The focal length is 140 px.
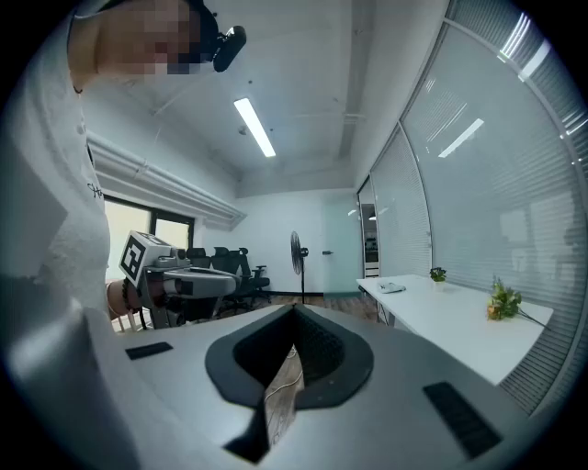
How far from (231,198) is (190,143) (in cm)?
168.4

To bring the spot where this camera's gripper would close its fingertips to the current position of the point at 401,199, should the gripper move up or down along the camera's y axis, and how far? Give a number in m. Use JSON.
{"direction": "up", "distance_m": 0.469}

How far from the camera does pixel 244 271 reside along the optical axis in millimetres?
2888

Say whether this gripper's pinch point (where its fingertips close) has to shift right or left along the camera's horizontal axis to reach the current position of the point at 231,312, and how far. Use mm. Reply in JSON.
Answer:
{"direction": "left", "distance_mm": 1092}

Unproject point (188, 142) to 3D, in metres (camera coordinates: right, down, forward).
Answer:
(-2.063, -1.796, 1.984)

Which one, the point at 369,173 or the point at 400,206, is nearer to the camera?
the point at 400,206

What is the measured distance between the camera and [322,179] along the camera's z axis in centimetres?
330.0

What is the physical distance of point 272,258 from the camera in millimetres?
3271

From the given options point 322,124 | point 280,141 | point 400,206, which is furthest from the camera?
point 280,141

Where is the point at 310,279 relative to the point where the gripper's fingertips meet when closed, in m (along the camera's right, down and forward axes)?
(0.329, 0.945, 2.965)

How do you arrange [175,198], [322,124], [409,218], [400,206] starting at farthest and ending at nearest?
1. [322,124]
2. [175,198]
3. [400,206]
4. [409,218]

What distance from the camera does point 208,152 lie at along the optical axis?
2539 millimetres

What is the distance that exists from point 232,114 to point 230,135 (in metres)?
0.54

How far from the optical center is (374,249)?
301.4 cm

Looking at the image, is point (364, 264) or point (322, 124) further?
point (364, 264)

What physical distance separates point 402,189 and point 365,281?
3.643 ft

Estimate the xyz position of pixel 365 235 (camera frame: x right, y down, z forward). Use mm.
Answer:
(1616, -6, 3048)

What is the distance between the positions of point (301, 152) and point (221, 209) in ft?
7.87

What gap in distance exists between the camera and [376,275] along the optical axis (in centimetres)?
299.8

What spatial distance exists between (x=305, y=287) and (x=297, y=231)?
1.31 metres

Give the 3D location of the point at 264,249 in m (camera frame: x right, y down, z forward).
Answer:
(-0.774, 0.331, 3.331)

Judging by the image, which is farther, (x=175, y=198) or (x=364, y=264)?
(x=364, y=264)

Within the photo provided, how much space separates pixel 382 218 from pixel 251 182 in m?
3.33

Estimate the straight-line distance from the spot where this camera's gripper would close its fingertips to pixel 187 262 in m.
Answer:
0.21

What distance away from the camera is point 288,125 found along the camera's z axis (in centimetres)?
233.3

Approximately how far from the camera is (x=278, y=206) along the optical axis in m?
3.38

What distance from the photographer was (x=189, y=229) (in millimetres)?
2563
